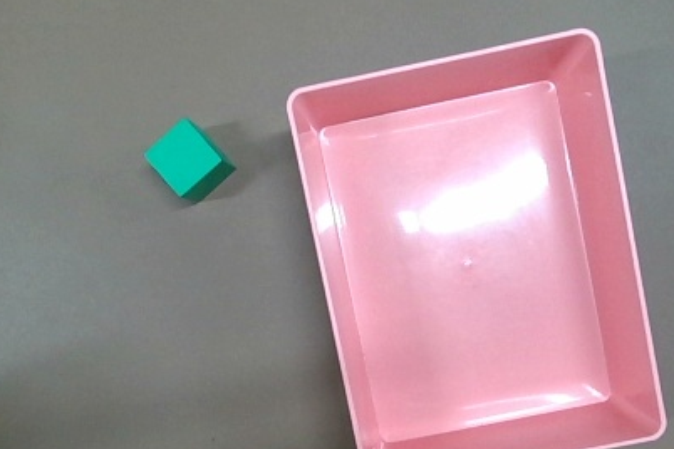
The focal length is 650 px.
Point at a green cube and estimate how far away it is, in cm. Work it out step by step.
Pixel: (183, 156)
Edges: (162, 135), (213, 186)
Size in the image = sqrt((213 - 162)**2 + (186 - 135)**2) = 72 px
True size ~ 5.9 cm
Distance = focal length * true size / size in the image = 650 * 5.9 / 72 = 53.3 cm
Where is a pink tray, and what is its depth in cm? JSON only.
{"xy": [463, 173], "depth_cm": 58.7}
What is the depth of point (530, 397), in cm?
60.3
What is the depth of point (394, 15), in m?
0.58
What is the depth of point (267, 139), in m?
0.59
